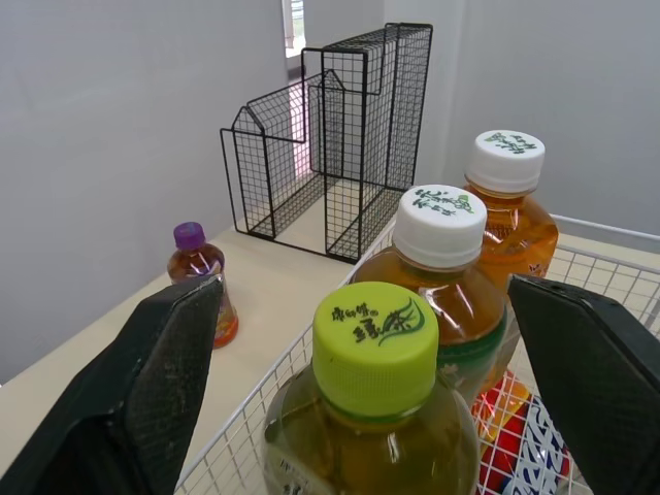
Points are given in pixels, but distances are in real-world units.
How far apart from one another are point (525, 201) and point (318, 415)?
142 mm

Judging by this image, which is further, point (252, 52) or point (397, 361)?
point (252, 52)

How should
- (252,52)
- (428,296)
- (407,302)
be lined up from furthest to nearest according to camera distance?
(252,52)
(428,296)
(407,302)

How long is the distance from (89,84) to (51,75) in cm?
5.2

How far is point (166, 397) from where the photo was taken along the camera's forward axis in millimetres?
68

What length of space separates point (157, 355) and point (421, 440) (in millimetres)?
63

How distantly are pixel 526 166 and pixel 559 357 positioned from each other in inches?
4.22

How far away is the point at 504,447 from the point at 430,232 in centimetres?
22.4

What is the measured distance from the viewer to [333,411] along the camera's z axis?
9.3 centimetres

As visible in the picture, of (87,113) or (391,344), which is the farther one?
(87,113)

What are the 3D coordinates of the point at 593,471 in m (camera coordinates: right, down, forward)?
(0.046, 0.039, 0.072)

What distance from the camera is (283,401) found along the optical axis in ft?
0.389

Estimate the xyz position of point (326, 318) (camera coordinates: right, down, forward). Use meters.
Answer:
(-0.001, 0.015, 0.091)

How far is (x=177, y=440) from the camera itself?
7.1 cm

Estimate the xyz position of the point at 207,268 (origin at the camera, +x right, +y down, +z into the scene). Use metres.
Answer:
(-0.131, 0.020, 0.431)

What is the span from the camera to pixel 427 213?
0.440ft

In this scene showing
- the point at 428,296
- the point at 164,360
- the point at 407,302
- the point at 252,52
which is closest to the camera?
the point at 164,360

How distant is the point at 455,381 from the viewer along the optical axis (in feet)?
0.495

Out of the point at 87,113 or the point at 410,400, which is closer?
the point at 410,400

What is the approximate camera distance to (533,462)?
0.895 feet

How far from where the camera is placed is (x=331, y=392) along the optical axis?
0.090 metres

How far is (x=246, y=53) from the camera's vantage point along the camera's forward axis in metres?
0.836

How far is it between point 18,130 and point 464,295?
2.071 feet
